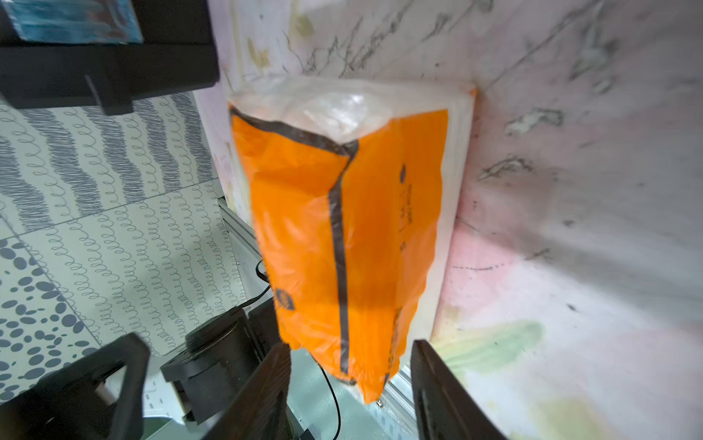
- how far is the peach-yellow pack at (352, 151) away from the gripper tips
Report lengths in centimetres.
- 7.1 cm
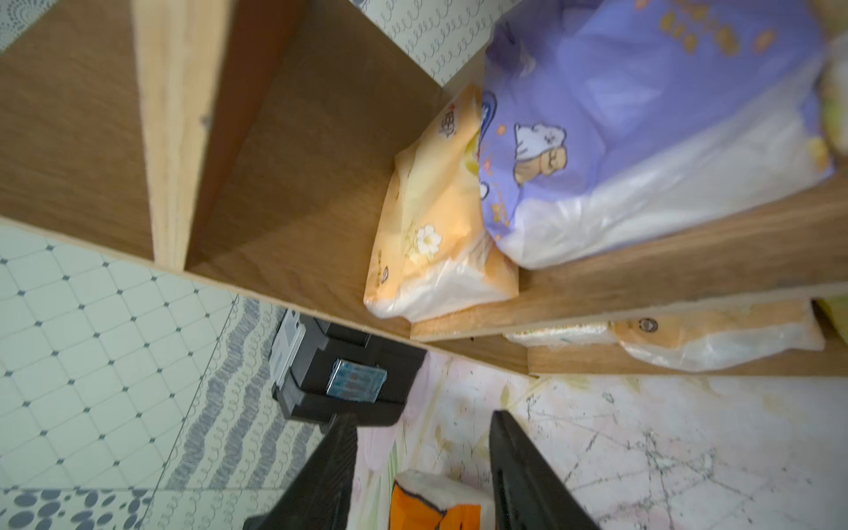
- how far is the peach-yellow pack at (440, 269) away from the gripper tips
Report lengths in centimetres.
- 6.5 cm
